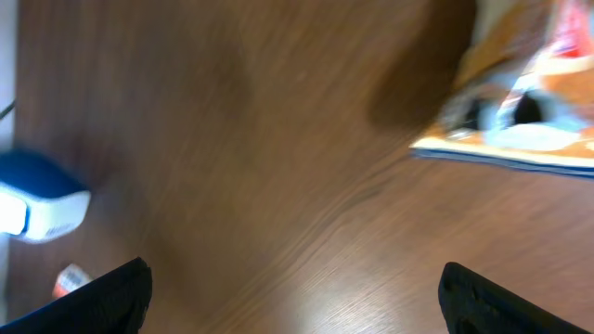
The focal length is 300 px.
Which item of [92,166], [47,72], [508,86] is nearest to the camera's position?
[508,86]

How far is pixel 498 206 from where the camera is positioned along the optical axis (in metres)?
0.241

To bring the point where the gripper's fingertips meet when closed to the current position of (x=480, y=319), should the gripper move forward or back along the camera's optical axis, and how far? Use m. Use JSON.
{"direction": "back", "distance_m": 0.019}

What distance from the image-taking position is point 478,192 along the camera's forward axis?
242 millimetres

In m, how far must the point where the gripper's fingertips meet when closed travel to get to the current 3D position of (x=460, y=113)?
0.138

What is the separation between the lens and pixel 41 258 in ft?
1.800

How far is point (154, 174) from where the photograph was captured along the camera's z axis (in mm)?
359

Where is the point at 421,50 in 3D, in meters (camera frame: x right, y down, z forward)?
(0.092, -0.083, 0.216)

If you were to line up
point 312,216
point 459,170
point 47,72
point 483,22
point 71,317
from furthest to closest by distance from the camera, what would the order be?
point 47,72, point 312,216, point 459,170, point 483,22, point 71,317

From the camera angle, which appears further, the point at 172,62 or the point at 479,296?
the point at 172,62

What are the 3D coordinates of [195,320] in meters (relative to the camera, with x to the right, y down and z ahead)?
(-0.150, 0.234, 0.453)

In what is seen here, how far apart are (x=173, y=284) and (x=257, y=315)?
136 mm

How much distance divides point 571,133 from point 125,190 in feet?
1.425

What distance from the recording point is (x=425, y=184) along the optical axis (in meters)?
0.253

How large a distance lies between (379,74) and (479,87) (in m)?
0.082

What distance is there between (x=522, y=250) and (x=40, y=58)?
0.536m

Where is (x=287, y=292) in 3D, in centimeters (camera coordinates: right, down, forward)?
(-0.8, 15.2, 36.1)

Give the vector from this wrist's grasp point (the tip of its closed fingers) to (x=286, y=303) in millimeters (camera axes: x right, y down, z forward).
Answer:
(-10, 135, 275)

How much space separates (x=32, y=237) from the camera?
394mm

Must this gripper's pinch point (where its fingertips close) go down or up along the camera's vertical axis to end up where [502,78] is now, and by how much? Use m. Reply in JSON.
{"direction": "up", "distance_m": 0.081}

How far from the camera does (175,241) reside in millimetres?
394

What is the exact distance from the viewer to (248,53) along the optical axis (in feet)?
0.855

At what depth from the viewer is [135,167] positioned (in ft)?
1.198

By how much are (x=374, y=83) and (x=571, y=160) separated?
0.130 m

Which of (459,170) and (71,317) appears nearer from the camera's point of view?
(71,317)

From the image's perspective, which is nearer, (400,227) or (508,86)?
(508,86)

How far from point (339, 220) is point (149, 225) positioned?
0.260m
